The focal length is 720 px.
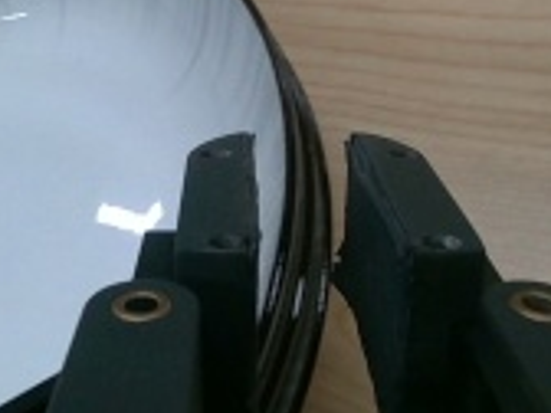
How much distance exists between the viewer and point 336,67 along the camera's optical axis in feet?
0.605

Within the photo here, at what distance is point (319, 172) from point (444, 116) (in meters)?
0.067

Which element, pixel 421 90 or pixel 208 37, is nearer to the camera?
pixel 208 37

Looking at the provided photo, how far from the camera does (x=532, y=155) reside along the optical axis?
0.512 feet

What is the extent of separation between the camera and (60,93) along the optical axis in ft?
0.600

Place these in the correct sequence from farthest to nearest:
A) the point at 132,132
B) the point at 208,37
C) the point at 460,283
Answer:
the point at 132,132 > the point at 208,37 > the point at 460,283

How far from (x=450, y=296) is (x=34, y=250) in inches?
5.07

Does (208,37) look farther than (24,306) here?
No

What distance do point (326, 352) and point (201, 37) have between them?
0.234 feet

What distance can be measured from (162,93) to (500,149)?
7.7 cm

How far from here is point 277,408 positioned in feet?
0.301

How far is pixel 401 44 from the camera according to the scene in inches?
7.10

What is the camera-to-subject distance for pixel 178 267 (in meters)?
0.075

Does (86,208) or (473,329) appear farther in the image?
(86,208)

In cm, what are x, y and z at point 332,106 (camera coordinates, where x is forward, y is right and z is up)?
(17.9, 1.4, 2.5)

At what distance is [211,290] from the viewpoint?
75 mm

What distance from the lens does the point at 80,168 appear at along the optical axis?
177mm

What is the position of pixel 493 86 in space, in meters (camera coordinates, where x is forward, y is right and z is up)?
(0.166, 0.050, 0.028)

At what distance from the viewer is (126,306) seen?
0.070 meters

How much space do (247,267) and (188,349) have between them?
0.013 m

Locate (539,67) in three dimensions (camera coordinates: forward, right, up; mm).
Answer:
(165, 61, 32)

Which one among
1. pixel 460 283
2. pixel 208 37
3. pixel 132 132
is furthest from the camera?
pixel 132 132

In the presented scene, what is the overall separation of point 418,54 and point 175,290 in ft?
0.407
